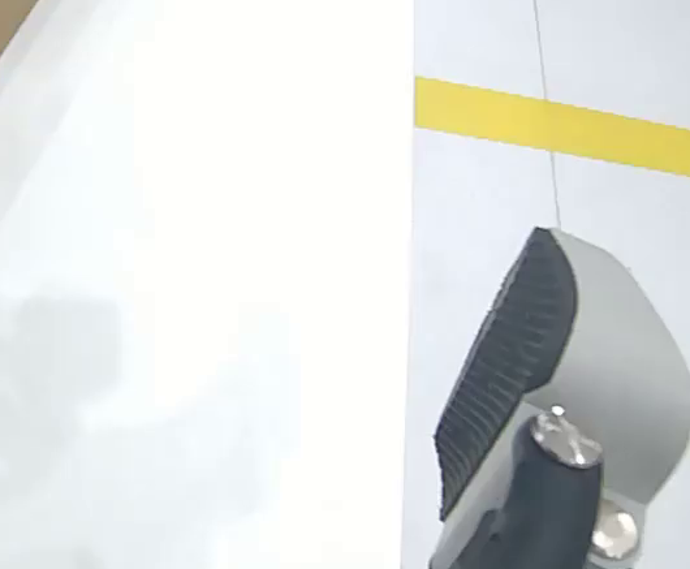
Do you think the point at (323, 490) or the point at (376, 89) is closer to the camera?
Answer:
The point at (323, 490)
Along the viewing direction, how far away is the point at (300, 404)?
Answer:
0.235 metres
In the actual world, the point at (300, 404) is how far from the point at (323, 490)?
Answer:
0.029 metres
